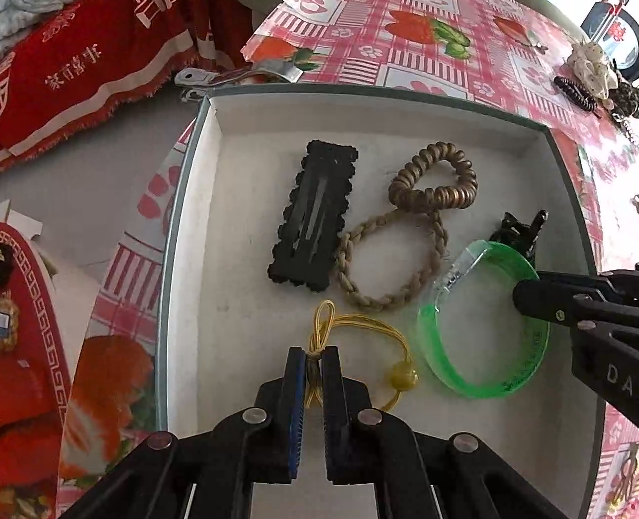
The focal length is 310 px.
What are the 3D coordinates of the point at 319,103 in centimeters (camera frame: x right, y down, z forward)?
(0.0, -8.3, 14.9)

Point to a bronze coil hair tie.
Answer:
[437,181]

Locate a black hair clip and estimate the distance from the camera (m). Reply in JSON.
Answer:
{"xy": [312, 220], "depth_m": 0.141}

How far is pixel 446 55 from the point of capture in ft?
0.684

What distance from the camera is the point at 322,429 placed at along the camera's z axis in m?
0.119

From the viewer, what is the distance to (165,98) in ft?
2.698

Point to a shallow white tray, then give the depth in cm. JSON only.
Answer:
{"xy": [197, 215], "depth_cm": 13.6}

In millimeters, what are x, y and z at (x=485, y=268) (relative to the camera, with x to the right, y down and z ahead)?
(86, 4, 143)

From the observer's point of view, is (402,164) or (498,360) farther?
(402,164)

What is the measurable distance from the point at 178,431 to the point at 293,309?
2.89 inches

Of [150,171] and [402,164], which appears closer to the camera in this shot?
[402,164]

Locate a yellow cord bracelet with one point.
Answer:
(376, 335)

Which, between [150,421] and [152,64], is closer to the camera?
[150,421]

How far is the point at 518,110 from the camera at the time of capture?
0.633ft

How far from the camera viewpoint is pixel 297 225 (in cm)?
14.0

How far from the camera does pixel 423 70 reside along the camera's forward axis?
0.198m

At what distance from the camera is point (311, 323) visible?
0.133 metres

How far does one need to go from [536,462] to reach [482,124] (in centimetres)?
19.9

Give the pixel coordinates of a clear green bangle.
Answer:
(482, 329)

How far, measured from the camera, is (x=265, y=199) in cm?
15.2

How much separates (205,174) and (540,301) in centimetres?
17.5

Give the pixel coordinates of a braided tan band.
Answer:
(391,261)

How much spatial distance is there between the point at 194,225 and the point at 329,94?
0.311 feet
